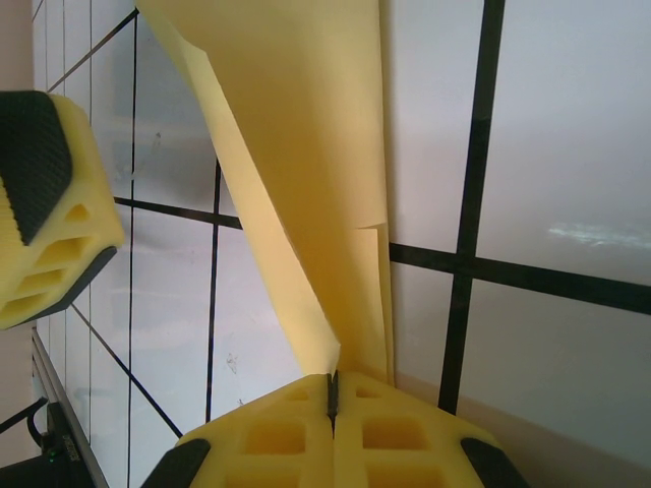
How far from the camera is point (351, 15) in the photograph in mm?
89

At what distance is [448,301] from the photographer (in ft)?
0.258

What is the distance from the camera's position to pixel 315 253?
102 millimetres

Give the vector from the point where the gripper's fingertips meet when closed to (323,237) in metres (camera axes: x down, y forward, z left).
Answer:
(-0.037, 0.007, 0.002)

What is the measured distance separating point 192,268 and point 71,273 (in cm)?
6.9

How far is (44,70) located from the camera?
43.8cm

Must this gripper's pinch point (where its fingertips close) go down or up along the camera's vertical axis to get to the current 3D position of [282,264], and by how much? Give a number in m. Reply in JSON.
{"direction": "up", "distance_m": 0.030}

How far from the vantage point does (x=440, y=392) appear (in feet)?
0.263

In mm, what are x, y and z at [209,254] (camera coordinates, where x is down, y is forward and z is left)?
(2, 154, 44)

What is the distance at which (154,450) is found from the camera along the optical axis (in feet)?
0.686

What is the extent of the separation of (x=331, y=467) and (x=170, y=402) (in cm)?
15.7

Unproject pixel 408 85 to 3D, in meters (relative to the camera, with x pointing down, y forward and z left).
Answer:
(-0.034, 0.084, -0.017)

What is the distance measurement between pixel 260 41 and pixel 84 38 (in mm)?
265

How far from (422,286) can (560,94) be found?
1.64 inches

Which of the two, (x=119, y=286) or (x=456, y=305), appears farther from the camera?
(x=119, y=286)

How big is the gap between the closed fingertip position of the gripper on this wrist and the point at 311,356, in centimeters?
1.6

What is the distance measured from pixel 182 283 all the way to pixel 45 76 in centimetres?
40.9

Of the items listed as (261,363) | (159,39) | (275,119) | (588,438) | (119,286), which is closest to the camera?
(588,438)

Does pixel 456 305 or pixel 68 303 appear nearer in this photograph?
pixel 456 305

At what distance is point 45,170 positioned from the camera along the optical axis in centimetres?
6.9

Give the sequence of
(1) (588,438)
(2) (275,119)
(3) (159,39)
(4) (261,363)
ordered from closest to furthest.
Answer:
(1) (588,438), (2) (275,119), (4) (261,363), (3) (159,39)

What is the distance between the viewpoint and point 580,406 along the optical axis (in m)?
0.062

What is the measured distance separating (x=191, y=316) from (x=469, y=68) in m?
0.139

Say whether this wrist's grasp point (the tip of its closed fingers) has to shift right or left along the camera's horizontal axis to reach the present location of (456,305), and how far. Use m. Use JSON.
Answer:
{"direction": "right", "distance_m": 0.023}

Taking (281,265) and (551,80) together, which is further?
(281,265)

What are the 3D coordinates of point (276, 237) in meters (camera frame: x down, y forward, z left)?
(-0.003, 0.109, 0.013)

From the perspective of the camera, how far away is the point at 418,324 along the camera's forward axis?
84 millimetres
